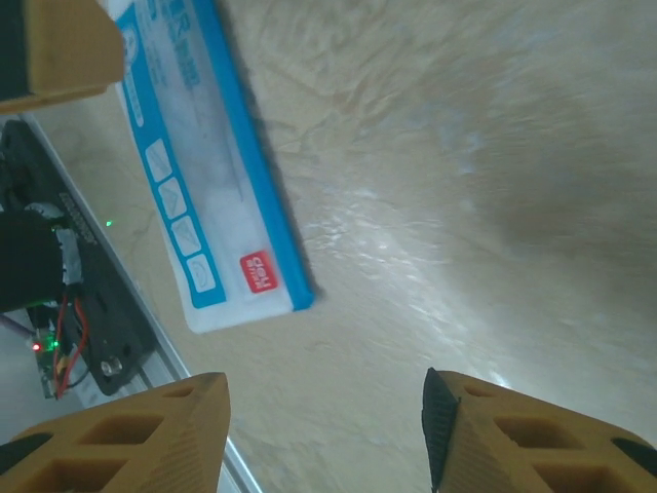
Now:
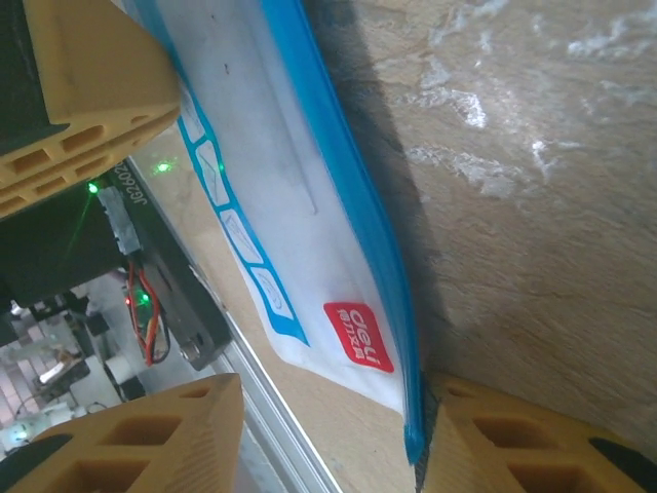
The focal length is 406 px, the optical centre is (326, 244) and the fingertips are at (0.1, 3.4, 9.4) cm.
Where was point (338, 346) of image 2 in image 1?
[245, 287]
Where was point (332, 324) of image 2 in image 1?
[243, 272]
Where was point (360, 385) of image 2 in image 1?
[257, 311]
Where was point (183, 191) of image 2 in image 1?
[141, 227]
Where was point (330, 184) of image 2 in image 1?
[252, 186]
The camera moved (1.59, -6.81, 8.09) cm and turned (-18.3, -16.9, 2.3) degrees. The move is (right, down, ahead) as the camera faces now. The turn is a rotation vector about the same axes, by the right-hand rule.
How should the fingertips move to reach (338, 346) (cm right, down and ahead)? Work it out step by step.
Match in image 1: (245, 287)
Lens distortion: small
Corrected for the turn = (245, 287) rotated by (18.3, 16.9, -2.3) degrees = (366, 156)
Disparity in y = 156 − 346 = -190 px
Pixels from centre = 156 − 244 = -88 px
Depth = (focal length × move down − pixels from centre × move ahead) ÷ disparity = (406 × (-6.81) − (-88) × 8.09) ÷ (-190) = (-2764.86 − (-711.92)) ÷ (-190) = -2052.94 ÷ (-190) = 10.8 cm
Right of the camera = (x − centre x) × depth ÷ focal length = (338 − 326) × 10.8 ÷ 406 = 0.3 cm
Down from the camera = (y − centre y) × depth ÷ focal length = (346 − 244) × 10.8 ÷ 406 = 2.7 cm
Offset = (right, down, depth) − fingertips = (0.3, 2.7, 10.8) − (0.1, 3.4, 9.4) = (0.2, -0.7, 1.4) cm
Between the fingers? no
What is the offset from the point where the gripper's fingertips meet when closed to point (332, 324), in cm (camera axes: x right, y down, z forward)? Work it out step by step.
Match in image 1: (243, 272)
Lens distortion: small
Corrected for the turn = (243, 272) rotated by (18.3, 16.9, -2.3) degrees = (363, 141)
Disparity in y = 141 − 324 = -183 px
Pixels from centre = 141 − 244 = -103 px
Depth = (focal length × move down − pixels from centre × move ahead) ÷ disparity = (406 × (-6.81) − (-103) × 8.09) ÷ (-183) = (-2764.86 − (-833.27)) ÷ (-183) = -1931.59 ÷ (-183) = 10.6 cm
Right of the camera = (x − centre x) × depth ÷ focal length = (332 − 326) × 10.6 ÷ 406 = 0.2 cm
Down from the camera = (y − centre y) × depth ÷ focal length = (324 − 244) × 10.6 ÷ 406 = 2.1 cm
Offset = (right, down, depth) − fingertips = (0.2, 2.1, 10.6) − (0.1, 3.4, 9.4) = (0.1, -1.3, 1.2) cm
Between the fingers? no
